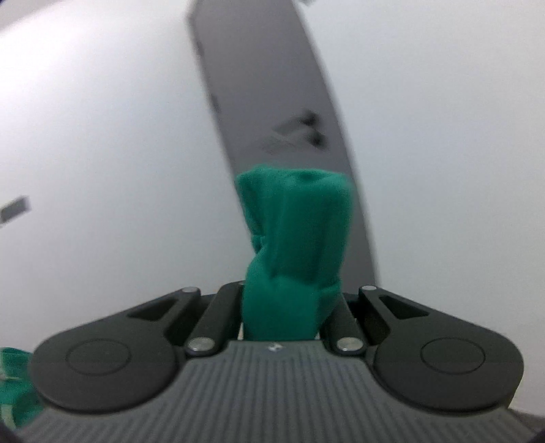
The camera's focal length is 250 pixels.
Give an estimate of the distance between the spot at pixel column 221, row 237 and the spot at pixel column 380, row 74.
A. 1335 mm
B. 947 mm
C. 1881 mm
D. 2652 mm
A. 1335 mm
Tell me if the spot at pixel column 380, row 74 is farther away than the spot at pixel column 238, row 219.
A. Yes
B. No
B. No
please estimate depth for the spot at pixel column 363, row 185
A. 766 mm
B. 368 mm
A. 766 mm
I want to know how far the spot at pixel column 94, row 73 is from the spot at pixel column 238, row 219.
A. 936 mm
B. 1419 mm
B. 1419 mm
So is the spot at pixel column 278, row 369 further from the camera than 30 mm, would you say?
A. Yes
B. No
A. Yes
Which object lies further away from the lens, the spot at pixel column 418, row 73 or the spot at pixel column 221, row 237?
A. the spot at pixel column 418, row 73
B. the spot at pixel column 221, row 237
B. the spot at pixel column 221, row 237
